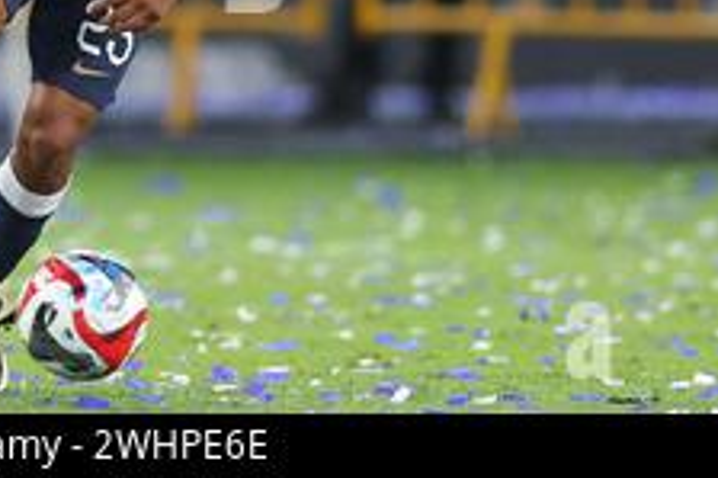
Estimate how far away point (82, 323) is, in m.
9.445
